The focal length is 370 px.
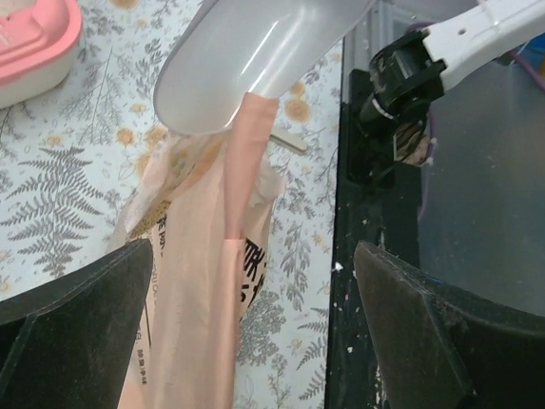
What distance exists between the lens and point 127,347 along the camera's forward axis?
12.1 centimetres

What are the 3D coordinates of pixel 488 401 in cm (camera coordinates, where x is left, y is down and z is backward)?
(-3.8, 3.5, -6.7)

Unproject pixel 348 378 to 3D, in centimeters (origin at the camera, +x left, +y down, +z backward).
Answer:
(-8.6, 19.6, -42.1)

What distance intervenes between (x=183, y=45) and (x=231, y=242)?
0.085 meters

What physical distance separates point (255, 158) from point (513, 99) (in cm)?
70.0

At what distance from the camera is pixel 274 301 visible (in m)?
0.427

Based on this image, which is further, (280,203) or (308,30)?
(280,203)

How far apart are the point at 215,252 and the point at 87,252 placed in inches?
11.26

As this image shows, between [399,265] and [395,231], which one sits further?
[395,231]

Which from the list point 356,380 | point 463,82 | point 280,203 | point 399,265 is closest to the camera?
point 399,265

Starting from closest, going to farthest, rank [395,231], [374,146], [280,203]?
1. [280,203]
2. [395,231]
3. [374,146]

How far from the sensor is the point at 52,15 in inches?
14.84

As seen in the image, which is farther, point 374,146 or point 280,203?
point 374,146

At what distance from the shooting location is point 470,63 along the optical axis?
0.418m

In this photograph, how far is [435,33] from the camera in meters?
0.424

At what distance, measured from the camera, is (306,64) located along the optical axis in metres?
0.169

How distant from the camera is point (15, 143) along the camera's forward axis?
0.414m

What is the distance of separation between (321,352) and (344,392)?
50 millimetres

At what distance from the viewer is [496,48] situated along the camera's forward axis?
41.1 centimetres

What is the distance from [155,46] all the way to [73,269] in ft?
1.065

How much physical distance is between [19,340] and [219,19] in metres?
0.135

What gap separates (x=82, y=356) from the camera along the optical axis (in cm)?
9.0

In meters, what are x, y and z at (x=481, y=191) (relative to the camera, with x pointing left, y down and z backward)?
(-0.318, -0.019, -0.577)
